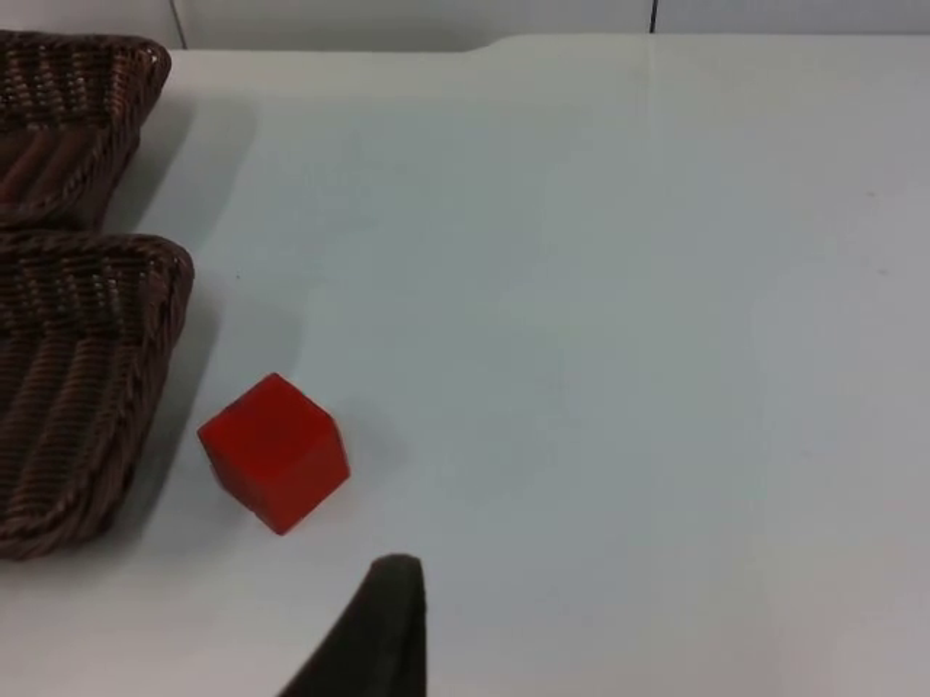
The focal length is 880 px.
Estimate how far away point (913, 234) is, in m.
0.56
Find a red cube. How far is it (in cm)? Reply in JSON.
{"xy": [272, 446], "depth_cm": 41.3}
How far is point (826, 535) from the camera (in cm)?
42.6
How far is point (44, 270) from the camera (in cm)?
49.9
